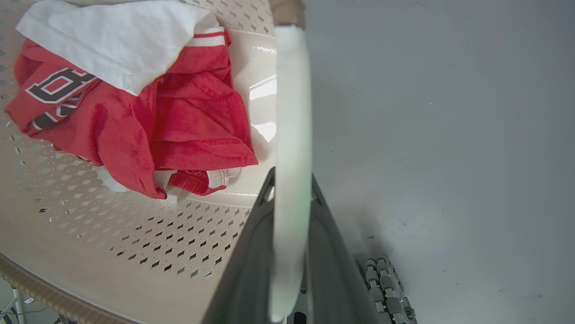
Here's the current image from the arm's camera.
depth from camera for the surface at (500, 237)
I need it in m.
~0.422 m
What's the camera's distance to the surface at (393, 222) in m?
~0.469 m
What distance separates the surface at (500, 237) from the surface at (471, 116) in m?
~0.252 m
How much distance lies between the surface at (409, 113) and the surface at (360, 132), point to point in m?
~0.095 m
The surface at (471, 116) is how far from the camera in m?
~0.399 m
is the surface at (369, 73) further away than 0.2 m from cam
Reply YES or NO.
YES
